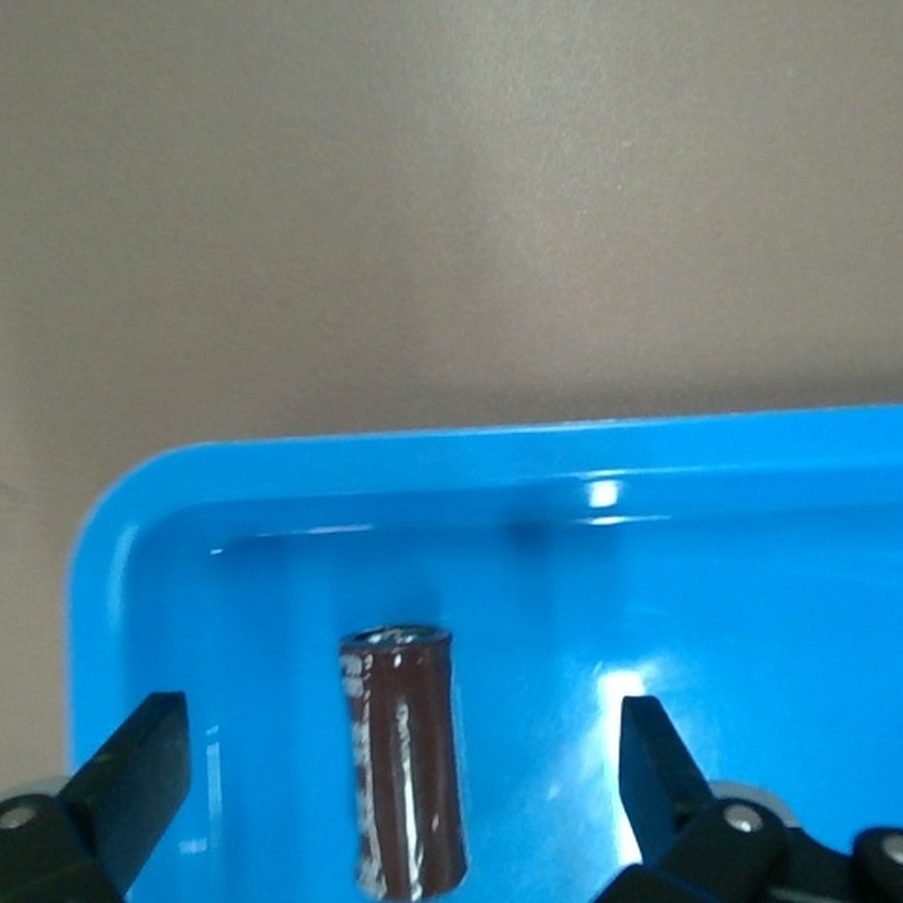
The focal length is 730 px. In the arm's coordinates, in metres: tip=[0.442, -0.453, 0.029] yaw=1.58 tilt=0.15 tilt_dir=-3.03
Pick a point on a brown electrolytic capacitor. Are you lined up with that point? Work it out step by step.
Brown electrolytic capacitor: pixel (401, 759)
Where the gripper would land: (408, 717)
Gap right in the picture: about -0.002 m
Gap up in the picture: about -0.011 m
Picture right, in the arm's axes = (cos(yaw), sin(yaw)) = (cos(1.58), sin(1.58)) = (-0.009, 1.000)
Picture up, in the arm's axes = (-sin(yaw), cos(yaw)) = (-1.000, -0.009)
Move = gap right * picture right + gap up * picture up = -0.002 * (-0.009, 1.000) + (-0.011) * (-1.000, -0.009) = (0.011, -0.002) m
Goal = tip + move = (0.442, -0.453) + (0.011, -0.002) = (0.453, -0.455) m
Length of the move = sqrt(0.011^2 + (-0.002)^2) = 0.011 m
Lined up (within 0.02 m)? 0.011 < 0.02, so yes
